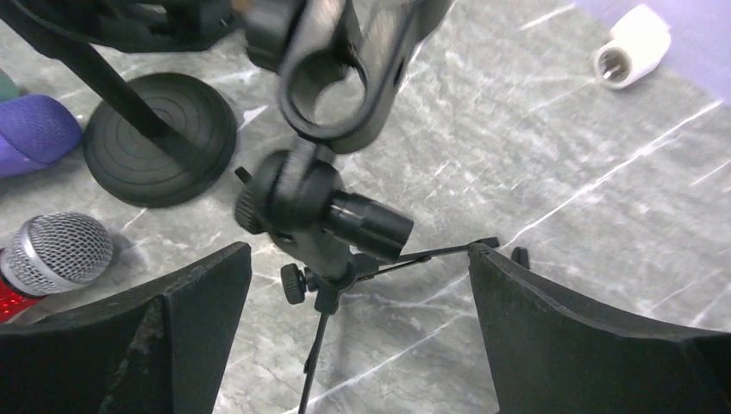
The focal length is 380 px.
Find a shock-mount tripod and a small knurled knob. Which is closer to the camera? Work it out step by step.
Shock-mount tripod: pixel (296, 204), depth ≈ 7.7 cm
Small knurled knob: pixel (293, 278), depth ≈ 19.5 cm
Compare the depths: 7.7 < 19.5
Closer to the camera: shock-mount tripod
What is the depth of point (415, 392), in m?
0.242
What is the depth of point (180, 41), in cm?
15.3
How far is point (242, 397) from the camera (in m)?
0.239
